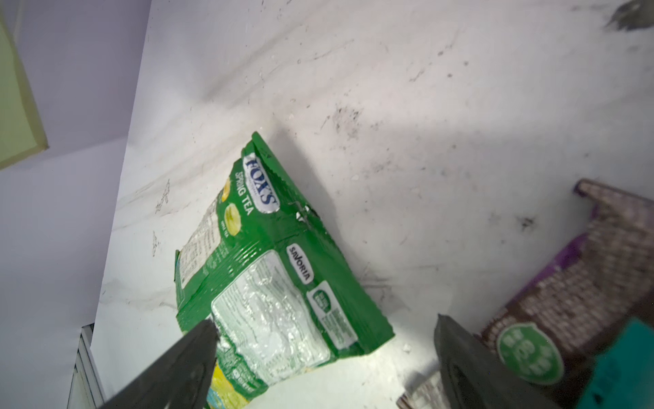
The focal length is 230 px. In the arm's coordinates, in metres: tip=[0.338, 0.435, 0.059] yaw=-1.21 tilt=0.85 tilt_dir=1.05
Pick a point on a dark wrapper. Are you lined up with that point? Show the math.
Dark wrapper: pixel (580, 276)
Where the gripper would land, going straight down: (349, 312)
Offset right in the picture ≈ 0.083 m
Offset up in the picture ≈ 0.023 m
Picture right, in the arm's axes = (cos(yaw), sin(yaw)) = (cos(-1.21), sin(-1.21)) = (0.353, -0.936)
Picture up, in the arm's axes = (-sin(yaw), cos(yaw)) = (0.936, 0.353)
Move = offset right · picture right + offset up · picture up = 0.083 · (0.353, -0.936) + 0.023 · (0.936, 0.353) = (0.051, -0.070) m
Goal = tip + move = (0.338, 0.435) + (0.051, -0.070) = (0.389, 0.365) m
Length of the move = √(0.051² + (-0.070)²) = 0.087 m
Lined up (within 0.02 m)? 0.087 ≥ 0.02, so no
